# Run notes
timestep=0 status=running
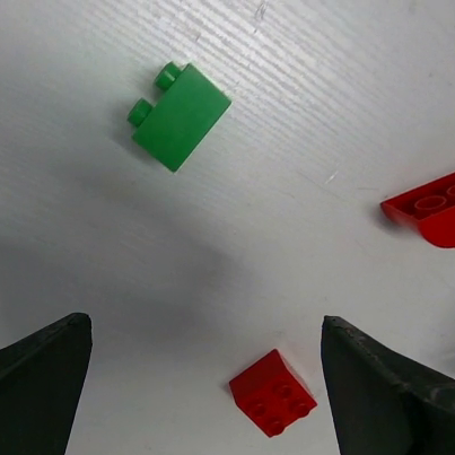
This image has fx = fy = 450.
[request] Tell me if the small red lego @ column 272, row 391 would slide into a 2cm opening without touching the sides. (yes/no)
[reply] No.
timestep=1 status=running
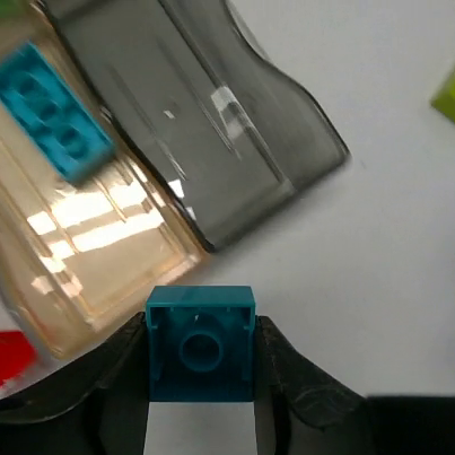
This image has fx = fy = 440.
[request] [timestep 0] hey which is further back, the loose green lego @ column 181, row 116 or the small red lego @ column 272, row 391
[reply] The small red lego.
